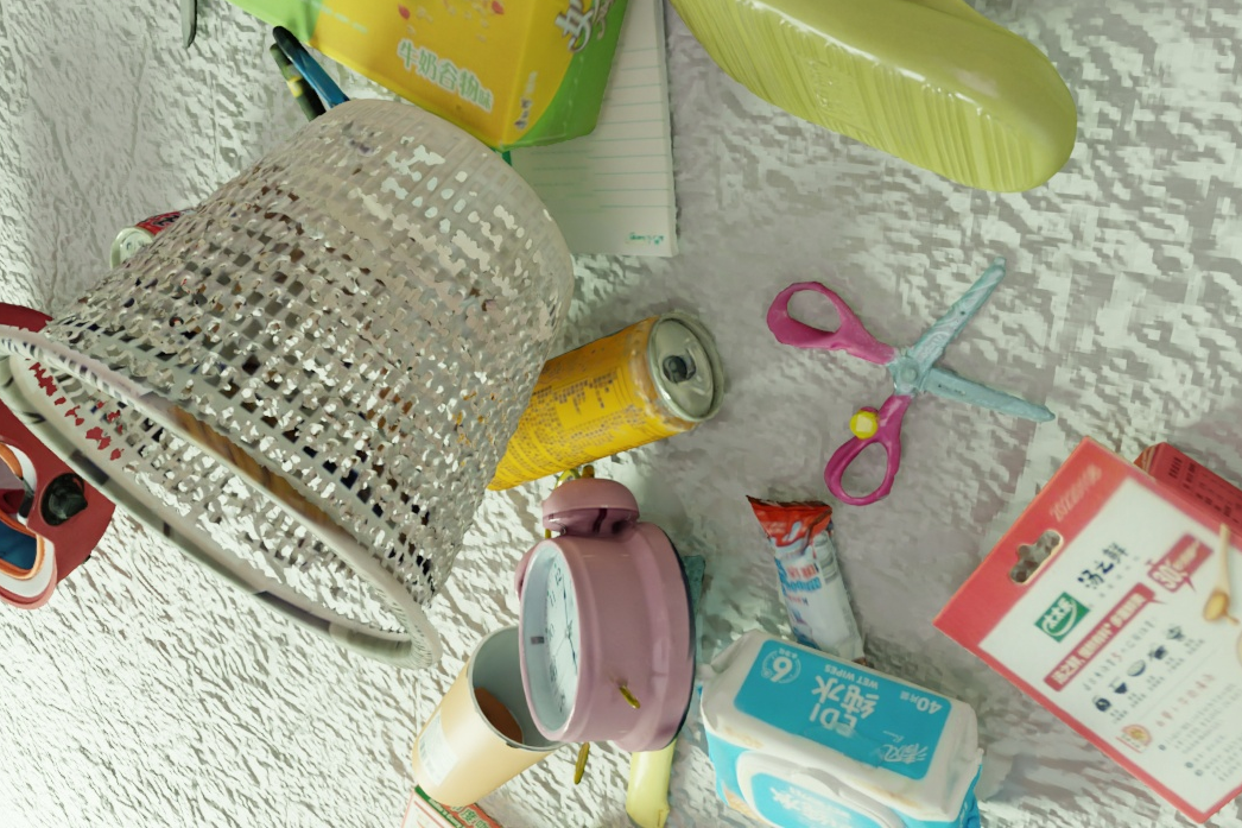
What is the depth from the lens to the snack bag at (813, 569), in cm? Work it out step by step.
Edge pixels: (794, 501), (848, 660)
True size parallel to the image plane ≈ 8.2 cm
Size in the image = sqrt((848 - 794)^2 + (660 - 501)^2) = 168 px
Focal length ≈ 1090 px
Distance from the camera = focal length * true size / size in the image = 1090 * 8.2 / 168 = 53.2 cm
